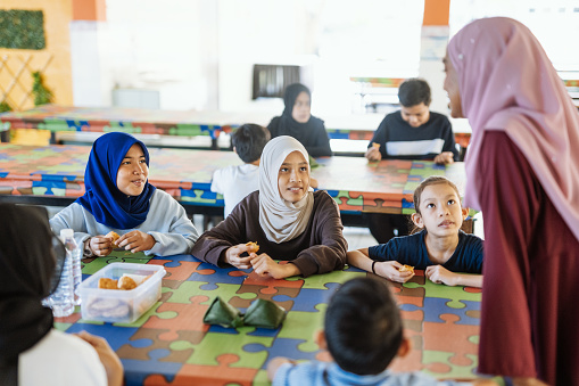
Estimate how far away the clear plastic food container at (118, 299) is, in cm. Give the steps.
Opposite edges: (77, 292), (161, 292)
True size ≈ 23.9 cm
Apparent size = 161 − 77 = 84 px
Focal length ≈ 610 px
Distance = focal length × true size / apparent size = 610 × 23.9 / 84 = 173.6 cm
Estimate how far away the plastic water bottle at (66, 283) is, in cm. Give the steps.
Opposite edges: (66, 249), (68, 315)
True size ≈ 19.6 cm
Apparent size = √((68 − 66)² + (315 − 249)²) = 66 px
Distance = focal length × true size / apparent size = 610 × 19.6 / 66 = 181.2 cm
